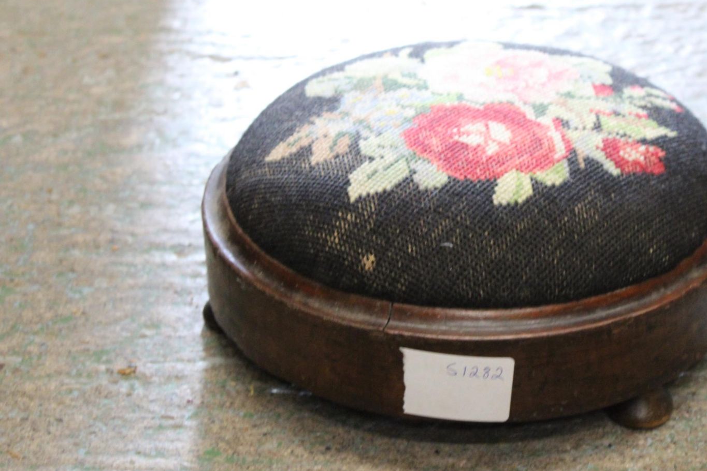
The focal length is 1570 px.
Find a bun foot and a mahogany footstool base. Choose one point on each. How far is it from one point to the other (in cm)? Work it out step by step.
Bun foot: pixel (645, 409), depth ≈ 92.3 cm
Mahogany footstool base: pixel (537, 340), depth ≈ 84.5 cm
Gap in the image plane ≈ 7.9 cm
Depth gap = 92.3 - 84.5 = 7.8 cm
Total distance = √(gap in the image plane² + depth gap²) = √(7.9² + 7.8²) = 11.1 cm
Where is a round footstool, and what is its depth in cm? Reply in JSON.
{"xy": [477, 236], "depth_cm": 84.5}
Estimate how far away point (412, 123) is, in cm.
90.3
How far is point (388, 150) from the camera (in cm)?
88.3
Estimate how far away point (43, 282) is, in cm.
105.5
